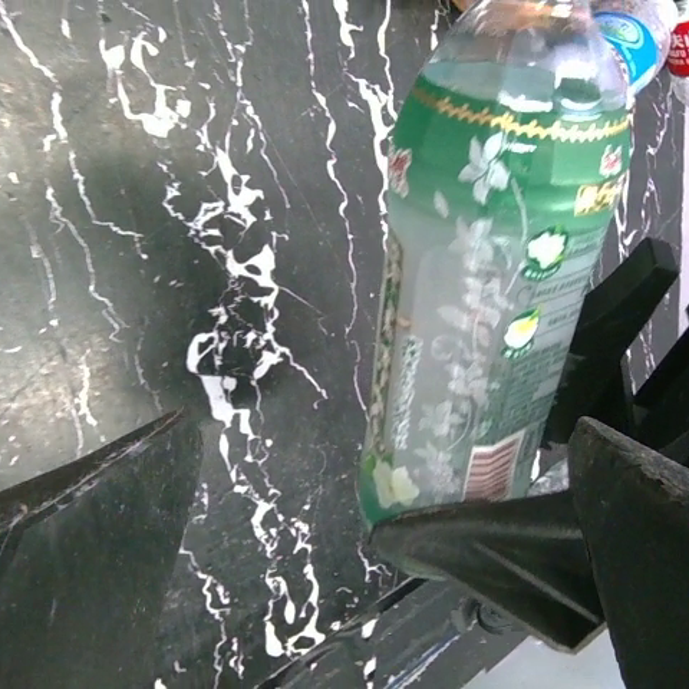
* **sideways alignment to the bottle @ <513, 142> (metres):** right 0.030
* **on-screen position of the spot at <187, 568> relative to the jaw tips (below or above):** below
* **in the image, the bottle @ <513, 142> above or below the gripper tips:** above
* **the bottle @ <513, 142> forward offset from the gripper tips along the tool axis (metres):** 0.044
